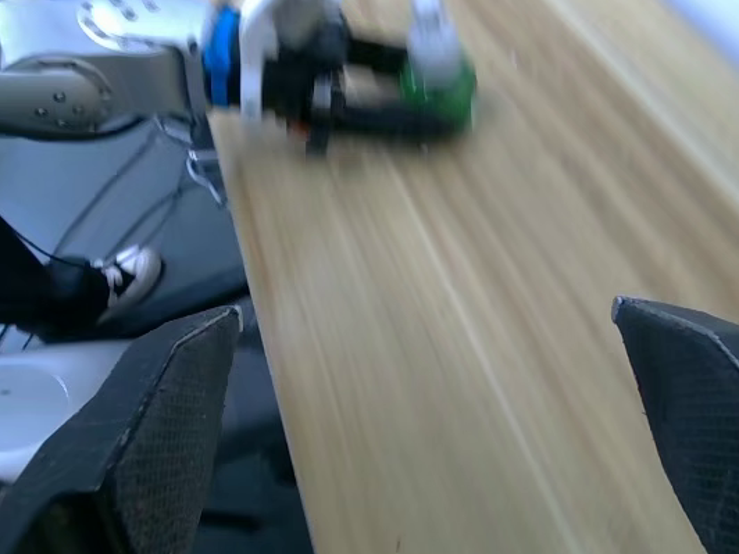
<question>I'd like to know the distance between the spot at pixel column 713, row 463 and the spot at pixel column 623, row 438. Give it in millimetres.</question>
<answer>152</answer>
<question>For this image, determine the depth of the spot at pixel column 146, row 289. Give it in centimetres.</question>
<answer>101.5</answer>
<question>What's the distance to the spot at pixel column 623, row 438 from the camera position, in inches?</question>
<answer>8.2</answer>
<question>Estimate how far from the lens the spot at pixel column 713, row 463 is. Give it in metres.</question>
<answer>0.071</answer>
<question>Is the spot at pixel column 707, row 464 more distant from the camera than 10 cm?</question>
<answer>no</answer>
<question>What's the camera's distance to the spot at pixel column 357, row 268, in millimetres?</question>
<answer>274</answer>
